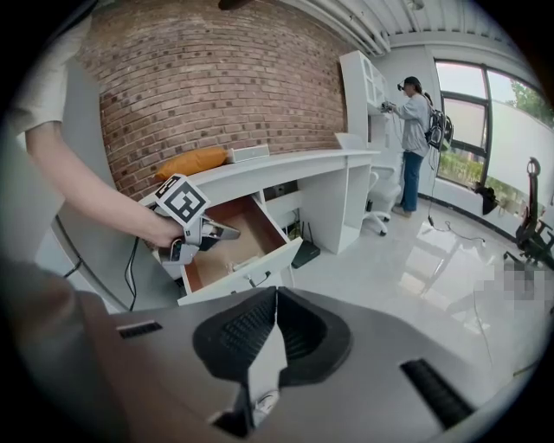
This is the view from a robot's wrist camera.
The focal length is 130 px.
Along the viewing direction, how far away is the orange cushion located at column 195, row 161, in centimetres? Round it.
Around 56 cm

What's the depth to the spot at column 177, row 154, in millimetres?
Around 605 mm

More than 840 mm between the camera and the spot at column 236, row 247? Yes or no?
No

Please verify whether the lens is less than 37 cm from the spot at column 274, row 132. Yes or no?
No

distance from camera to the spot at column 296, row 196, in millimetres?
Around 1040 mm

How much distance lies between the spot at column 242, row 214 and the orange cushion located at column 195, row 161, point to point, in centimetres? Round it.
Around 39 cm

